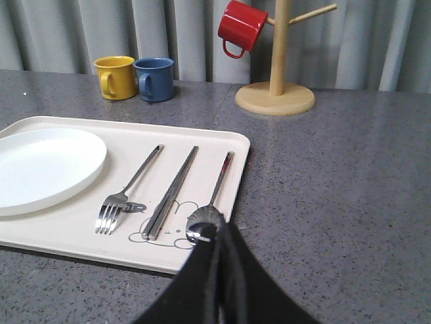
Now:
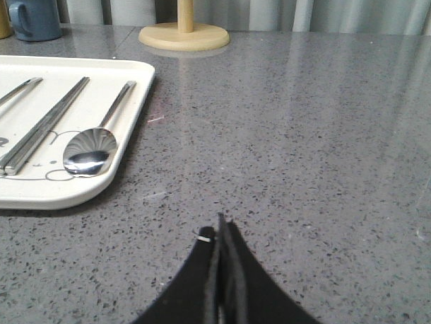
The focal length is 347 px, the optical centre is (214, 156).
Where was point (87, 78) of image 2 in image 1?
[197, 147]
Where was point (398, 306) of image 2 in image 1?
out of view
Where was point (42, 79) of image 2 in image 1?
[164, 146]
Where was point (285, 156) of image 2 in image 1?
[356, 244]
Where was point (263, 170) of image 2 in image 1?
[336, 256]
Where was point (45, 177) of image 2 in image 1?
[174, 245]
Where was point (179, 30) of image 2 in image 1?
[270, 93]
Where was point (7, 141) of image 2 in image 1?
[145, 207]
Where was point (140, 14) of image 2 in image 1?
[237, 73]
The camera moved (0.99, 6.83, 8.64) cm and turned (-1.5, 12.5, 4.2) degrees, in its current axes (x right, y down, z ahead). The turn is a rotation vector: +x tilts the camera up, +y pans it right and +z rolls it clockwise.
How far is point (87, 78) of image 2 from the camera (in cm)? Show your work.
Same point in image 1: (197, 147)
Lens distortion: small
Corrected for the turn = (197, 147) rotated by (1.5, -12.5, -4.2) degrees = (118, 142)
Shift in y = 142 − 78 = 64 px
Pixels from centre = 142 − 156 = -14 px
Depth = (focal length × move down − pixels from centre × move ahead) ÷ shift = (347 × 6.83 − (-14) × 8.64) ÷ 64 = (2370.01 − (-120.96)) ÷ 64 = 2490.97 ÷ 64 = 38.9 cm
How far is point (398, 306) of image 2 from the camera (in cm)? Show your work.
Same point in image 1: out of view, so can't triangulate
Depth by eye ≈ 16.6 cm
